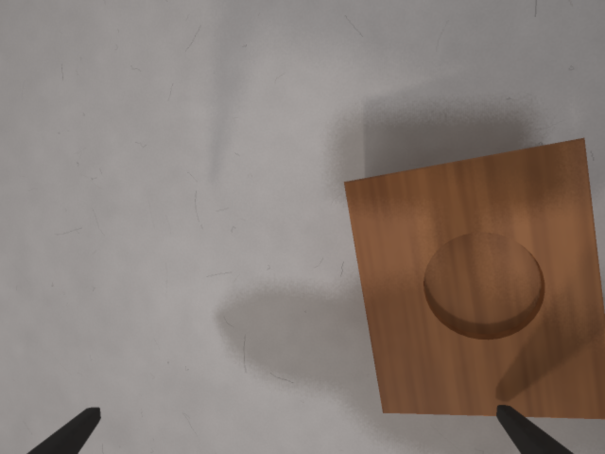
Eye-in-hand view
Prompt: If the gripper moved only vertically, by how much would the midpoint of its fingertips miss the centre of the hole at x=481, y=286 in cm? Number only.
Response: 6

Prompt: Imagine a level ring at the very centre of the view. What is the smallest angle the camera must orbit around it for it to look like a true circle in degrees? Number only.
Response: 21

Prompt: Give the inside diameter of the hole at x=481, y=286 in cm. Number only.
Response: 3

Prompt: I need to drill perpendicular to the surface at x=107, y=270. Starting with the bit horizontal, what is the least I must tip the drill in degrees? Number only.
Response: 90

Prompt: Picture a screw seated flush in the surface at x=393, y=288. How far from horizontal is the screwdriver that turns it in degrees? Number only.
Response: 90

